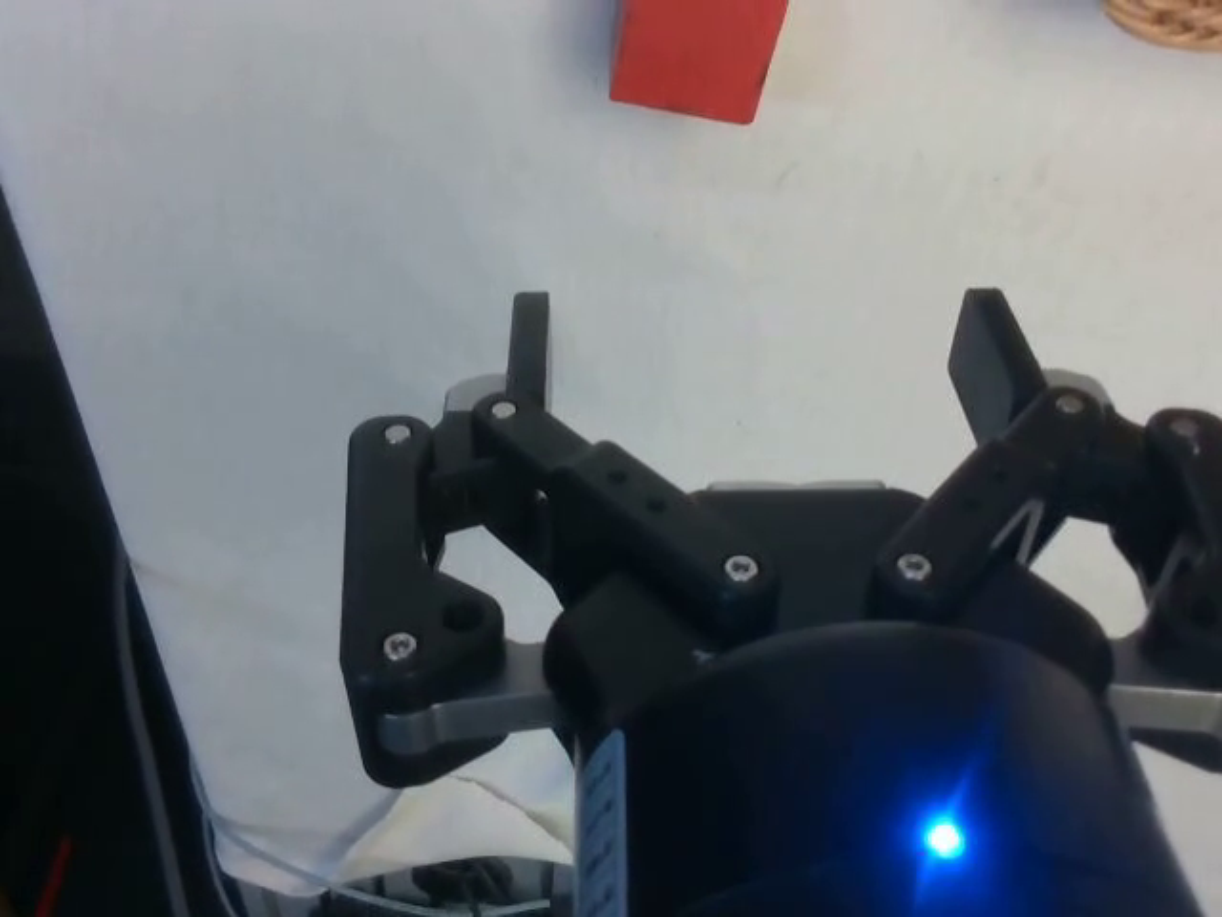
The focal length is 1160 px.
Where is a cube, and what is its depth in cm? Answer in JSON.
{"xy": [699, 56], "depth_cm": 37.2}
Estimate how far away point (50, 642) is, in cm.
110.4
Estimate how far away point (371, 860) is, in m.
0.781
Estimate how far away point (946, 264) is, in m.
0.485
